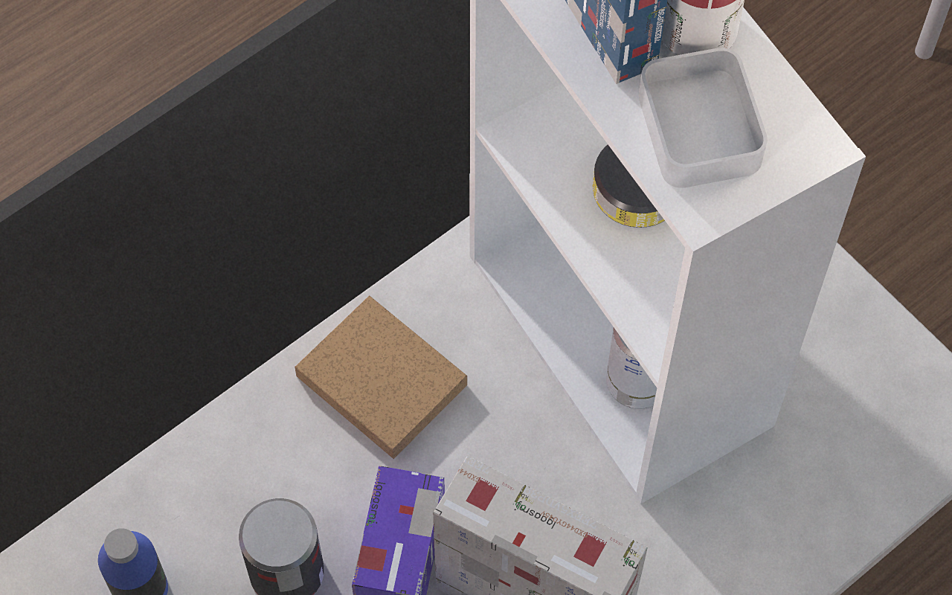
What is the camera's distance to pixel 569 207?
1861mm

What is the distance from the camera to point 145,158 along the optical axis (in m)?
2.119

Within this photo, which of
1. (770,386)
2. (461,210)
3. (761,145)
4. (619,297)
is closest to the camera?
(761,145)

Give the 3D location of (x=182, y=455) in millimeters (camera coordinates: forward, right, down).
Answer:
(2038, -299, 161)

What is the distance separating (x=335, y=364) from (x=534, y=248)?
0.254 meters

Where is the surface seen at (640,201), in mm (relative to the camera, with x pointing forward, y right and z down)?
(1823, 150, -87)

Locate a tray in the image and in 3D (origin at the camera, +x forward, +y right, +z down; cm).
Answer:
[702, 117], at (159.4, 18.1, -14.3)

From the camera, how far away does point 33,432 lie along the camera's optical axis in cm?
239.6

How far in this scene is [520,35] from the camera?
1.805 m

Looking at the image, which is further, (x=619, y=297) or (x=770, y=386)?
(x=770, y=386)

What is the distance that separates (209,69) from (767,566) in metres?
0.773

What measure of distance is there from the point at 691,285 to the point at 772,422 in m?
0.480

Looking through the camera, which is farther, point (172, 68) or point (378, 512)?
point (172, 68)

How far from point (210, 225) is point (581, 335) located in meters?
0.493

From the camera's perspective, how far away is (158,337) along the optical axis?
2.434m

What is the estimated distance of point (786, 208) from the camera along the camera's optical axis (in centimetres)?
157.7

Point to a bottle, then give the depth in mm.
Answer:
(131, 564), 1869 mm

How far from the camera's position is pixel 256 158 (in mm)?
2280

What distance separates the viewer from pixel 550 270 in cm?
212.6
